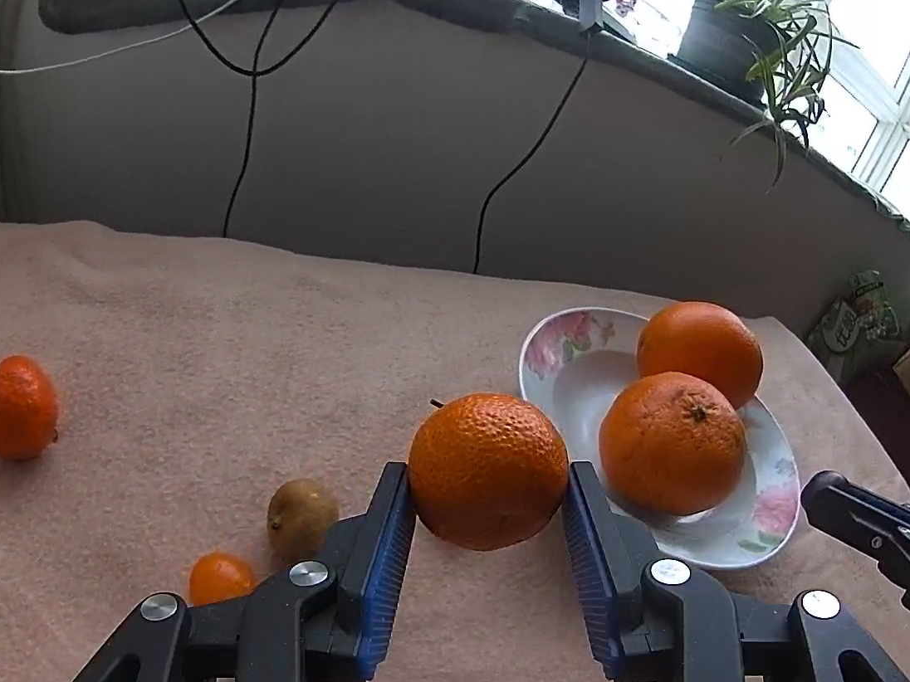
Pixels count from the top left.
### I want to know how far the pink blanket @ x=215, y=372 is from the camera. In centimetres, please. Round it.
approximately 21 centimetres

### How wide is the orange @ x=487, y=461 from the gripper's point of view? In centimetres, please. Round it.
approximately 3 centimetres

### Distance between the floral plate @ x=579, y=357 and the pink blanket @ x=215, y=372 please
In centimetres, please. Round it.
approximately 20 centimetres

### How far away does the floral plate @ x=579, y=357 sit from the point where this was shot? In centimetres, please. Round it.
approximately 29 centimetres

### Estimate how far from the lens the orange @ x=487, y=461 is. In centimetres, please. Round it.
approximately 10 centimetres

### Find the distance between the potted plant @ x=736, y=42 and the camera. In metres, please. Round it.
approximately 0.48 metres

